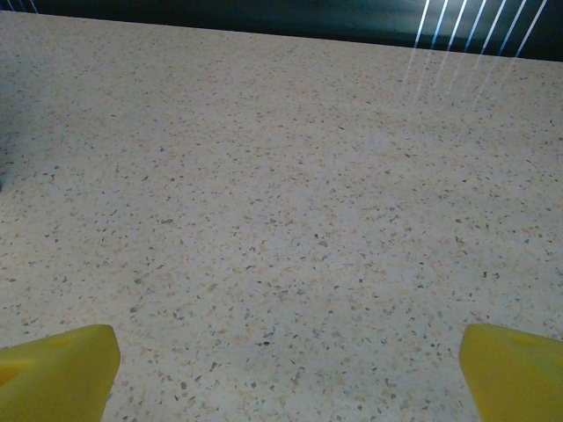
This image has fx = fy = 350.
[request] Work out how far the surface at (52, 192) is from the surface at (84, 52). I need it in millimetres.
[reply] 219 mm.
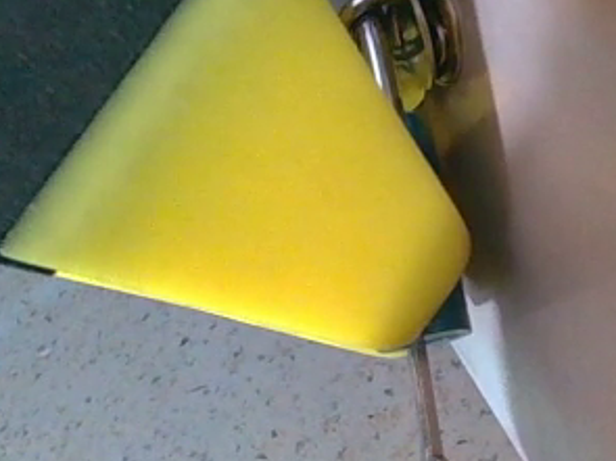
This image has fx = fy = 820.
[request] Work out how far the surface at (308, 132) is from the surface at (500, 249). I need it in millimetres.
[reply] 32 mm.
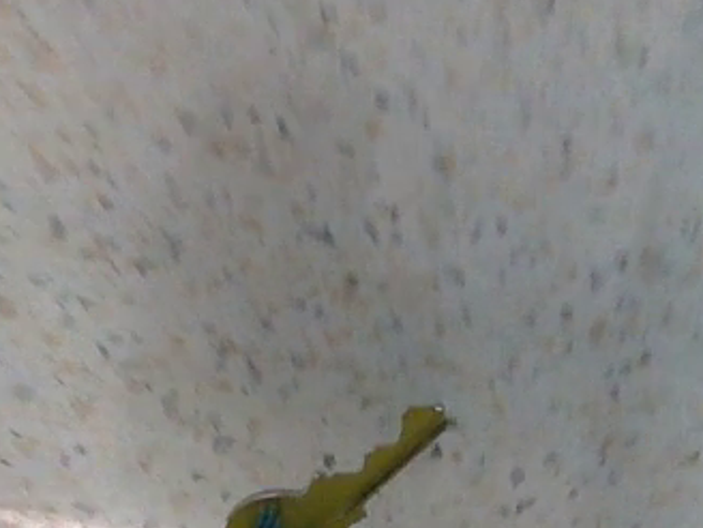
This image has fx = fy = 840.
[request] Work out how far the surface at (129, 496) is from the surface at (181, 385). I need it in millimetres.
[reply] 22 mm.
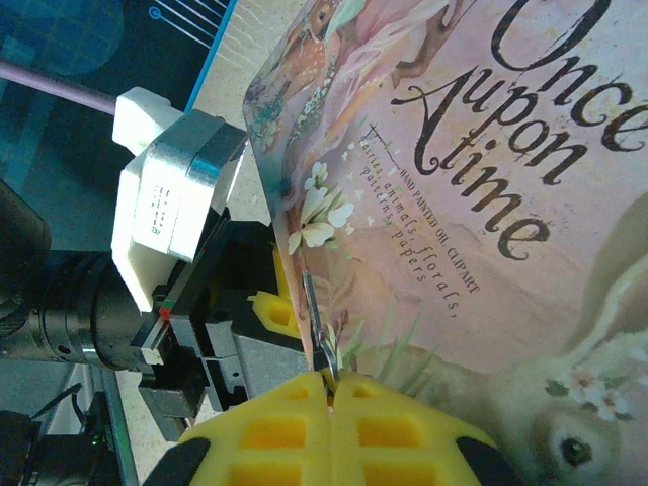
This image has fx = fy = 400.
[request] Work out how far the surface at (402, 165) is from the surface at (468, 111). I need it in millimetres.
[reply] 22 mm.
